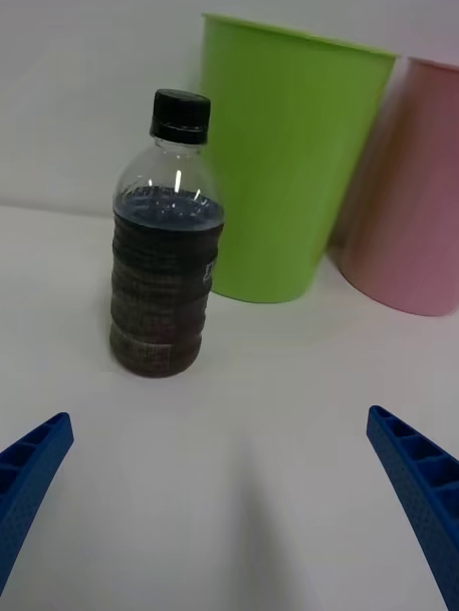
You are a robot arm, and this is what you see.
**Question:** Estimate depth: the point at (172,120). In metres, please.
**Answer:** Depth: 0.202 metres.

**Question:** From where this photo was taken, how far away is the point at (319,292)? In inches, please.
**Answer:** It's about 17.3 inches away.

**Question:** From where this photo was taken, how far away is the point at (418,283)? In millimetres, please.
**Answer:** Somewhere near 413 millimetres.

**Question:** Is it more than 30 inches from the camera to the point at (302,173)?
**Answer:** no

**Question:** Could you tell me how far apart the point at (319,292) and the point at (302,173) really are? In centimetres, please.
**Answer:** roughly 15.8 centimetres

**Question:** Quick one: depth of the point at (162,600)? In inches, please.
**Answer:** Maybe 6.5 inches.

